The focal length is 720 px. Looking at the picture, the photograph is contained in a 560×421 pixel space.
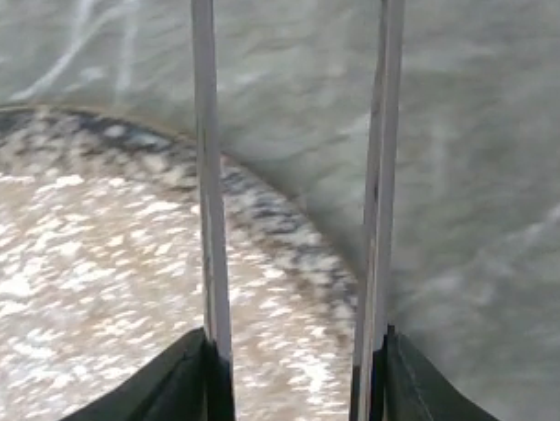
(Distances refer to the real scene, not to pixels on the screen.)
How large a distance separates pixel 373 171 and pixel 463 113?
0.129 feet

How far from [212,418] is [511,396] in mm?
153

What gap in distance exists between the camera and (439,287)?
261 millimetres

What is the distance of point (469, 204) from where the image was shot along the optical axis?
0.262m

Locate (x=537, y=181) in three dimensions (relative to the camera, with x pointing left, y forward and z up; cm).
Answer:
(-9.4, 26.0, 1.1)

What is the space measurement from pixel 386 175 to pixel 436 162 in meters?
0.019

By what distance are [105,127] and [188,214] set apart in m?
0.041

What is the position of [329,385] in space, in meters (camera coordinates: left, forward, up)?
(-0.018, 0.253, -0.062)

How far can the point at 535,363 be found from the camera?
0.255 meters

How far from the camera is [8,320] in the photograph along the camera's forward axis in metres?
0.271

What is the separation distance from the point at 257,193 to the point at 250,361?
6.0 centimetres

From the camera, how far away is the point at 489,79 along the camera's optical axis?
0.869 feet

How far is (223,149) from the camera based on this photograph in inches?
10.82

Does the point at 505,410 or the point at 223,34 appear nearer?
the point at 505,410

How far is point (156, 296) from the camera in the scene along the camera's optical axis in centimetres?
26.5

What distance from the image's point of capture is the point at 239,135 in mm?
275

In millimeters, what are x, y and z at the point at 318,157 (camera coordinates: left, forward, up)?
(-15, 270, 20)

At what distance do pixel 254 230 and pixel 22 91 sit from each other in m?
0.108

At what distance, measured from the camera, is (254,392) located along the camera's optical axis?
258 mm
